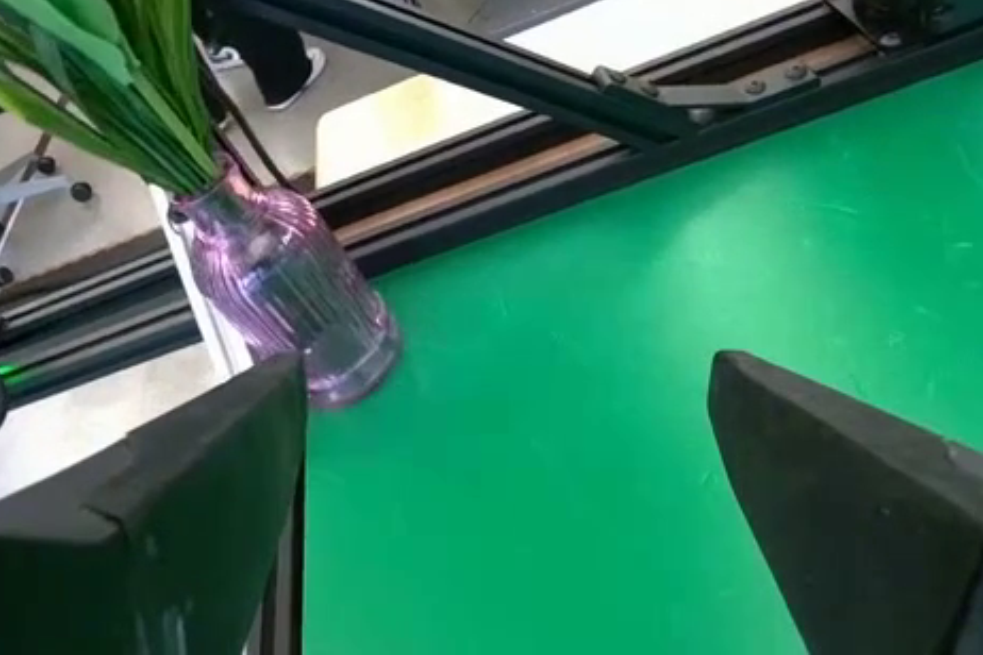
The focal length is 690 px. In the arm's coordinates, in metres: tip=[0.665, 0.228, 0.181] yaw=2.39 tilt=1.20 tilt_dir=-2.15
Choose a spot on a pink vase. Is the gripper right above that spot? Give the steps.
Pink vase: at (288, 294)
Going straight down, the gripper lands: below the picture
Error right in the picture ≈ -0.123 m
Error up in the picture ≈ 0.139 m
Picture right, in the arm's axes = (cos(yaw), sin(yaw)) = (cos(2.39), sin(2.39)) = (-0.731, 0.683)
Picture up, in the arm's axes = (-sin(yaw), cos(yaw)) = (-0.683, -0.731)
Move = error right × picture right + error up × picture up = -0.123 × (-0.731, 0.683) + 0.139 × (-0.683, -0.731) = (-0.005, -0.186) m
Goal = tip + move = (0.665, 0.228) + (-0.005, -0.186) = (0.660, 0.042) m
Distance to move = √((-0.005)² + (-0.186)²) = 0.186 m
Lined up (within 0.02 m)? 0.186 ≥ 0.02, so no
